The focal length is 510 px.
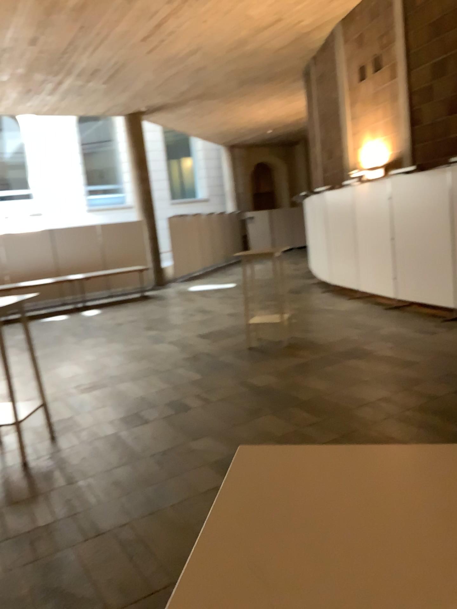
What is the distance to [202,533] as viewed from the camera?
25.9 inches

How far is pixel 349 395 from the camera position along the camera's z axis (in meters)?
4.27

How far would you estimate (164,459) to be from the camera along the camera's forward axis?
11.7ft

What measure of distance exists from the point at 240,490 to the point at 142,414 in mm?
3784

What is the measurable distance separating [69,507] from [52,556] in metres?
0.48

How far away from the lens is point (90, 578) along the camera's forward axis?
7.79ft

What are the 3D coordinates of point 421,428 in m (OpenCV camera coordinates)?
(1.34, 0.90, 3.54)

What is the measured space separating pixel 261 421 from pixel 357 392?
89 cm

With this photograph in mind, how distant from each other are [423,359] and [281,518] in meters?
4.58

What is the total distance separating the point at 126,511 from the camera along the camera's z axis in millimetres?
2932

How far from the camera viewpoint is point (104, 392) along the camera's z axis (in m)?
4.95

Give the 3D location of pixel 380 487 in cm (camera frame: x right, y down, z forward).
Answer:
(22, 27, 72)

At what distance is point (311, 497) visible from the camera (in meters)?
0.72

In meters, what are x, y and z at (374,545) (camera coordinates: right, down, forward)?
(0.17, 0.29, 0.60)

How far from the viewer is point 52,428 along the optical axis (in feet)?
13.9

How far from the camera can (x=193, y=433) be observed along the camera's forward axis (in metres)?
3.95
